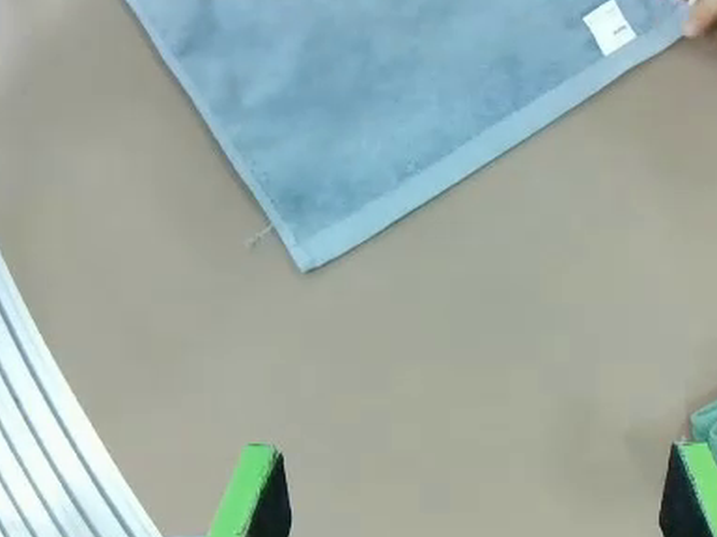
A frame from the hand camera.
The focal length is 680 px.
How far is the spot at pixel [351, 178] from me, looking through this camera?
17.1 in.
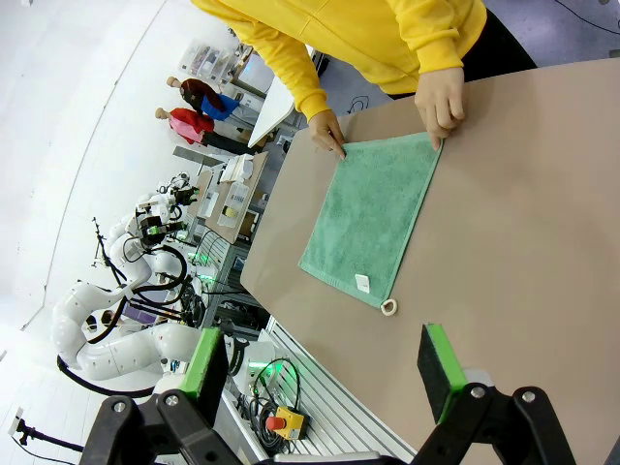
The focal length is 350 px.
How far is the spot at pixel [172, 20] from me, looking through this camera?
160.9 in.
